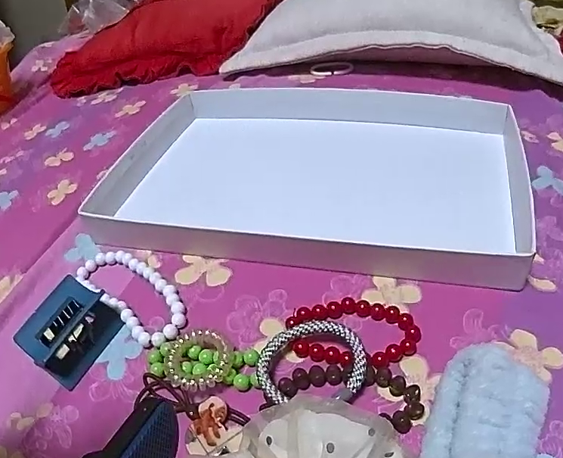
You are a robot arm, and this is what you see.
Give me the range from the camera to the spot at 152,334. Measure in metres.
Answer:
The spot at 152,334 sits about 0.288 meters away.
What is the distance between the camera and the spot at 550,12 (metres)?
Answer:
It's roughly 0.816 meters from the lens.
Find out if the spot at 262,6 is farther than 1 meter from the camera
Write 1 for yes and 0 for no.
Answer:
0
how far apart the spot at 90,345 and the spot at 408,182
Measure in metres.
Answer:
~0.268 meters
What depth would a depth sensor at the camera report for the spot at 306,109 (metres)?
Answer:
Approximately 0.460 meters.
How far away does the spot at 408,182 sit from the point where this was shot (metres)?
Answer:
0.365 meters, roughly.
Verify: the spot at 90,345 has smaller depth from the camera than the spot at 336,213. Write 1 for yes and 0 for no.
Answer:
1
